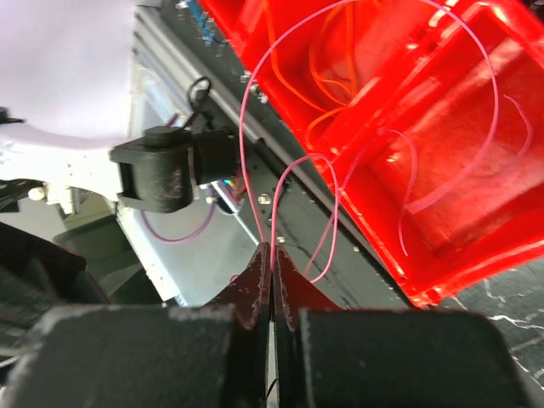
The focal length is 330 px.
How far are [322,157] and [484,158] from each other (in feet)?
0.375

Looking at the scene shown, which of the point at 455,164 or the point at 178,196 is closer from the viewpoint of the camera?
the point at 455,164

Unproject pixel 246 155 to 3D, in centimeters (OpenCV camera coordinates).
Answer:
(-3.5, -6.4, 41.5)

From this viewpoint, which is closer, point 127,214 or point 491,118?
point 491,118

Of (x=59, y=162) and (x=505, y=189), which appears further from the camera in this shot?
(x=59, y=162)

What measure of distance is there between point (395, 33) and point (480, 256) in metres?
0.175

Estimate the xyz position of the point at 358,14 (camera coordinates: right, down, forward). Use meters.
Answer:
(0.068, -0.158, 0.269)

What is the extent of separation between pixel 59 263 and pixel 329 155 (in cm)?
17.4

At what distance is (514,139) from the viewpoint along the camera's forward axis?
218 millimetres

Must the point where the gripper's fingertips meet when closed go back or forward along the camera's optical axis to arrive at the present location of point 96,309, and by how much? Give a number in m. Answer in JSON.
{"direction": "back", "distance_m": 0.114}

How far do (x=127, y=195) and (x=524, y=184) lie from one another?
0.351 metres

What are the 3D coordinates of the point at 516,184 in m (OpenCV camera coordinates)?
(0.164, -0.016, 0.224)

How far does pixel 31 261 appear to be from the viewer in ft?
0.471

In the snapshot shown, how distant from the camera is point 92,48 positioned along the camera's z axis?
0.541 metres

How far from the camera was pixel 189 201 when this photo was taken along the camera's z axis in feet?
1.204

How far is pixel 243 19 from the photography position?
261 millimetres

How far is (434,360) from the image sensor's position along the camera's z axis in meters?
0.031

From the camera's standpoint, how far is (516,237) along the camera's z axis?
176 millimetres

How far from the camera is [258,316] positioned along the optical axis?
7.0 cm

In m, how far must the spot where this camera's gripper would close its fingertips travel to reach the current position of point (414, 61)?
0.127

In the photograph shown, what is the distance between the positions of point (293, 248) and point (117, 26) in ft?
1.527

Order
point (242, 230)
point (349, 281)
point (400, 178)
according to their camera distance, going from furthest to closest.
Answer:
point (242, 230), point (349, 281), point (400, 178)

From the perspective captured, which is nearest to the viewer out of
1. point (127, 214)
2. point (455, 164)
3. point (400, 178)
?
point (455, 164)

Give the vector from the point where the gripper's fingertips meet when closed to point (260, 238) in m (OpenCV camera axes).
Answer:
(-0.018, 0.022, 0.301)

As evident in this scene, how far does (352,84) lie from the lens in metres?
0.289

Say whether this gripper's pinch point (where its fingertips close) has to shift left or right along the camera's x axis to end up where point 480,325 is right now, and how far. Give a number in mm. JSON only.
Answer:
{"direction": "right", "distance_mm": 23}

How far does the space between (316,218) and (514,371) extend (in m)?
0.339
